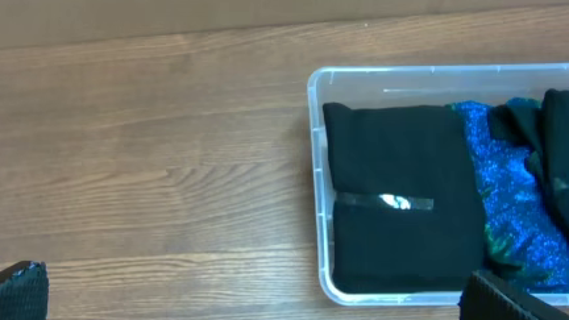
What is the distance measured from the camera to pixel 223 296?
55.3 centimetres

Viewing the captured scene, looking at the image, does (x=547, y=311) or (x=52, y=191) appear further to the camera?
(x=52, y=191)

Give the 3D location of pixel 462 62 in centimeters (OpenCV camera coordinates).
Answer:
(28.8, -15.9, 70.7)

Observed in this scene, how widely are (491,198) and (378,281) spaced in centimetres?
16.5

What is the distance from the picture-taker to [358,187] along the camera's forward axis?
1.566ft

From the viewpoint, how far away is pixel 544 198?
48.8 centimetres

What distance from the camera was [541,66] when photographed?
53.8 cm

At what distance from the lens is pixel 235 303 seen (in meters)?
0.549

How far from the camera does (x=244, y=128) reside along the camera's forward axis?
0.650 meters

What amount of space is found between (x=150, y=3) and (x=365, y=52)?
358 mm

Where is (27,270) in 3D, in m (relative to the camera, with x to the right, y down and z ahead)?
(-0.054, 0.023, 0.086)

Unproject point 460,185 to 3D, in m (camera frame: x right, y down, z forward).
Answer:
(0.189, 0.026, 0.480)

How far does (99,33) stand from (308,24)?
1.184 ft

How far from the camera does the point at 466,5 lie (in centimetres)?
74.4

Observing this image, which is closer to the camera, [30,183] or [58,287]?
[58,287]

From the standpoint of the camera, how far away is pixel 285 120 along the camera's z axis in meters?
0.658

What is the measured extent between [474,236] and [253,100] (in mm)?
363

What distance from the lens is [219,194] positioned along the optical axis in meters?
0.607

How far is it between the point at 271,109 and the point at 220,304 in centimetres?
29.2

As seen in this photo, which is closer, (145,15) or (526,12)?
(145,15)

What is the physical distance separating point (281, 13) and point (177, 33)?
18.3cm

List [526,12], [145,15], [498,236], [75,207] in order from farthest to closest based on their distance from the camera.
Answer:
[526,12]
[145,15]
[75,207]
[498,236]

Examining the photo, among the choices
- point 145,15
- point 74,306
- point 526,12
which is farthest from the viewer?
point 526,12
